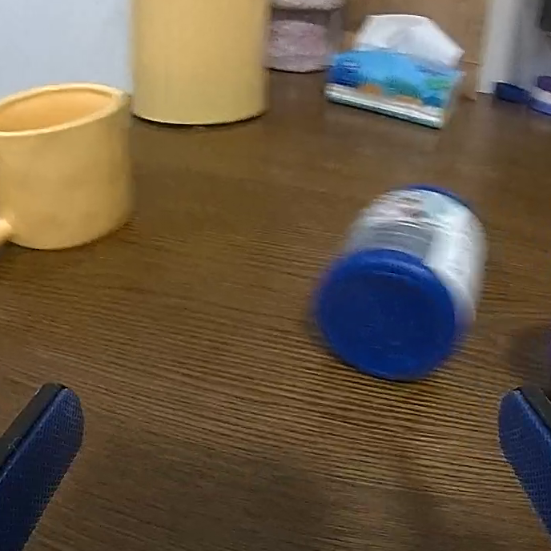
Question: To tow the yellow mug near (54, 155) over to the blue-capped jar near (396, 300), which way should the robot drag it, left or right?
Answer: Right

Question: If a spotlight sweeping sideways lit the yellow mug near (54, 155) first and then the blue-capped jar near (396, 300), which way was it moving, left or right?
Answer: Right

